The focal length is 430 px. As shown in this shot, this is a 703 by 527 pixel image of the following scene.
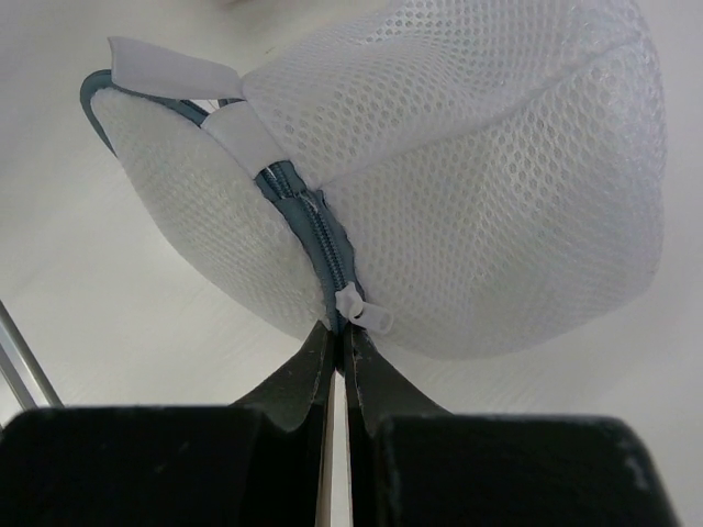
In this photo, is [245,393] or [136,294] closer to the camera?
[245,393]

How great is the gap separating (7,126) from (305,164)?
1.174 ft

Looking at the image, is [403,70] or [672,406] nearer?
[403,70]

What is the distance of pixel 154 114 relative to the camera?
123 millimetres

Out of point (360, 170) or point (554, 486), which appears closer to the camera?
point (554, 486)

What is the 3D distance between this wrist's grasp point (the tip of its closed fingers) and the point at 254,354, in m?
0.147

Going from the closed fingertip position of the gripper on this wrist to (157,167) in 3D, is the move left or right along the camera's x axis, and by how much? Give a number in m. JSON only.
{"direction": "left", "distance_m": 0.056}

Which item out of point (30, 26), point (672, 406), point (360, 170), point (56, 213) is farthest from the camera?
point (30, 26)

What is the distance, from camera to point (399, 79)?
0.134 m

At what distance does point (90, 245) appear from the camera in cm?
31.4

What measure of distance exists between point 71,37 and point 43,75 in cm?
3.8

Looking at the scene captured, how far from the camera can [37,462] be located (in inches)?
1.23

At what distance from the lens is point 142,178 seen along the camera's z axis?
137 millimetres

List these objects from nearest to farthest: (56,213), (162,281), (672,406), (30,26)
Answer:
1. (672,406)
2. (162,281)
3. (56,213)
4. (30,26)

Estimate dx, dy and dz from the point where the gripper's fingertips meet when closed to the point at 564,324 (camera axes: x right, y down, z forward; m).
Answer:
(0.084, 0.001, 0.013)

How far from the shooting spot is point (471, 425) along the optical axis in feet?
0.109

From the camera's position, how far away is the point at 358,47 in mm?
145

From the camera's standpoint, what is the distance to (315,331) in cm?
12.7

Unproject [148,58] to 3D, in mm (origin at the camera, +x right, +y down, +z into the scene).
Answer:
(-55, -56, 115)

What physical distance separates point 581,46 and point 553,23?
12 mm

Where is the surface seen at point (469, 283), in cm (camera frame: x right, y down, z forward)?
(4.1, 0.6, 14.8)

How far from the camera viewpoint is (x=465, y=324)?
155 millimetres

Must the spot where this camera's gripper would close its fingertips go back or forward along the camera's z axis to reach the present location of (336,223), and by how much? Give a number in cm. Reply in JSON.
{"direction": "back", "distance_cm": 2.6}

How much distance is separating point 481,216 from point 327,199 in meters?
0.053

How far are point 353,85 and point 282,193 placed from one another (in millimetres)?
43

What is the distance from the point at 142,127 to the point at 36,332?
263 mm

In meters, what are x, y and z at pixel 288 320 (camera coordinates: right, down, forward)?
(-0.021, 0.018, 0.147)
